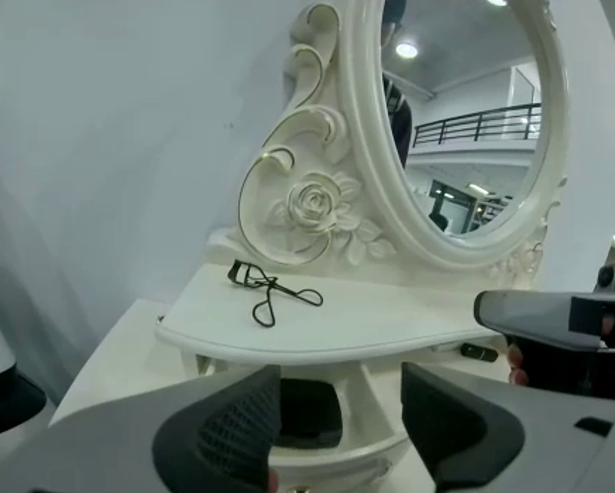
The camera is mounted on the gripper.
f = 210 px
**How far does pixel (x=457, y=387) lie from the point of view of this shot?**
1.9in

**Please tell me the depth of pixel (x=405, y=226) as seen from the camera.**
10.6in

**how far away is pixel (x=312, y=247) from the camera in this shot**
10.5in

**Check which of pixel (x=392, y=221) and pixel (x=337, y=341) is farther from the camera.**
pixel (x=392, y=221)

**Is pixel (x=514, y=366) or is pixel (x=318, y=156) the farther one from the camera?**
pixel (x=318, y=156)

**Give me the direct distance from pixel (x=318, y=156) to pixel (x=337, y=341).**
7.9in

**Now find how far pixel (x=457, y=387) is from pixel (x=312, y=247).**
8.9in

